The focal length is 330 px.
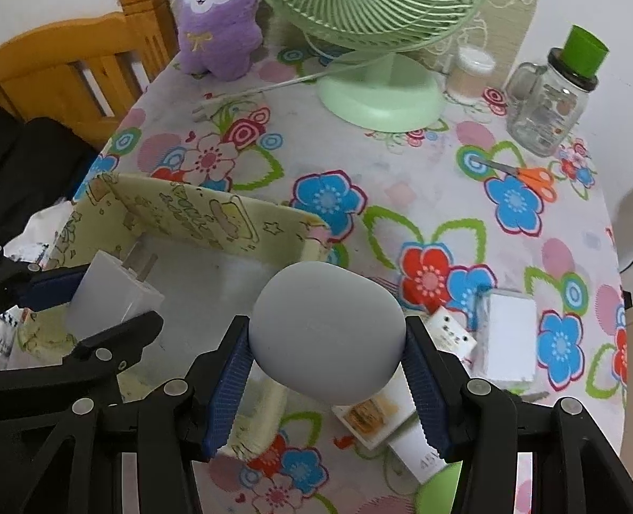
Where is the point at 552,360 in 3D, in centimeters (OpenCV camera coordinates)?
(23.4, 10.7, 25.3)

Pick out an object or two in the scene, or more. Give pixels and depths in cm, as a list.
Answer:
- small carton [372, 414]: 21.6 cm
- green oval case [436, 494]: 20.6 cm
- cotton-swab jar [471, 74]: 35.2 cm
- purple plush toy [218, 10]: 32.3 cm
- white adapter [452, 335]: 24.0 cm
- white box [510, 337]: 23.7 cm

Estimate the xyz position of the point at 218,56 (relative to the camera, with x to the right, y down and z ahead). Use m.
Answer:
(-0.137, -0.273, 0.375)

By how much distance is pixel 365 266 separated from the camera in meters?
0.298

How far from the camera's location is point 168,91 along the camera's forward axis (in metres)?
0.412

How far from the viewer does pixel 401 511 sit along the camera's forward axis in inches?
8.11

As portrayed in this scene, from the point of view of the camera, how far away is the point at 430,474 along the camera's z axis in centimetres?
19.9

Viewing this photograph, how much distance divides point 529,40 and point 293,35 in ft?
1.219

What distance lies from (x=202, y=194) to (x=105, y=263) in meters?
0.093

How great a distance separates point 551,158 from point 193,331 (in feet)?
1.624

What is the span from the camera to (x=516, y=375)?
0.224 meters

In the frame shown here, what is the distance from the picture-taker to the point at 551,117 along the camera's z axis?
0.981 feet

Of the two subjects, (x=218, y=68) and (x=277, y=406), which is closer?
(x=277, y=406)

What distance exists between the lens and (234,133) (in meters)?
0.367

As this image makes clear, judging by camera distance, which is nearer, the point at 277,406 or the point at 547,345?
the point at 277,406

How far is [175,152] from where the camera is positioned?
358 millimetres

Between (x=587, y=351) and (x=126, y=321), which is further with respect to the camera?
(x=587, y=351)

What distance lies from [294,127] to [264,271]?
190 millimetres
